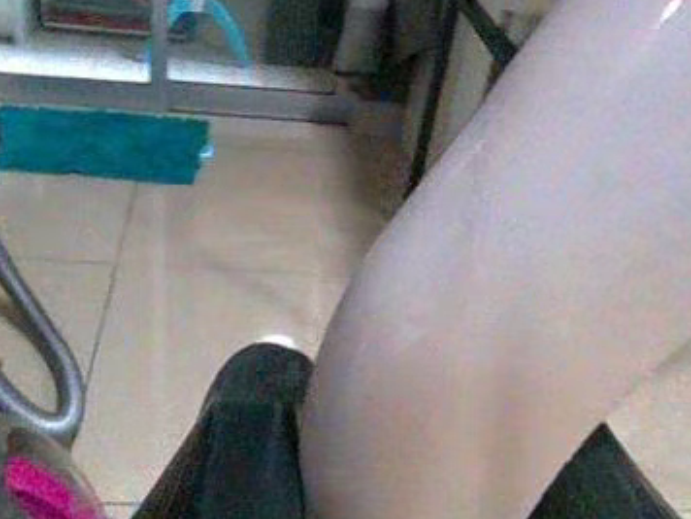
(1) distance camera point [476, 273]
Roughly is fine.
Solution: around 2 inches
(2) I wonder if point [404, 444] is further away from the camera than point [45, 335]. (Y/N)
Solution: N
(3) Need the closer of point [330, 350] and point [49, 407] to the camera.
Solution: point [330, 350]
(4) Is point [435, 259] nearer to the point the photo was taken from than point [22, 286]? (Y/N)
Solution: Y
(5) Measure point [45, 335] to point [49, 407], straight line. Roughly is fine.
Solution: around 4 inches
